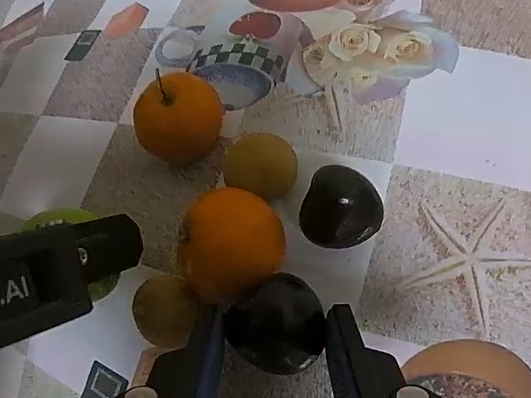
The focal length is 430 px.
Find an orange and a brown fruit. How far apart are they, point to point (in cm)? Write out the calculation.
Orange: at (230, 249), depth ≈ 12.3 cm
Brown fruit: at (262, 163), depth ≈ 14.9 cm
Gap in the image plane ≈ 2.9 cm
Depth gap = 14.9 - 12.3 = 2.6 cm
Straight-line distance = √(gap in the image plane² + depth gap²) = √(2.9² + 2.6²) = 3.9 cm
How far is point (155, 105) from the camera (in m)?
0.16
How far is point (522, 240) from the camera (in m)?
0.13
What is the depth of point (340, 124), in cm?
16.6
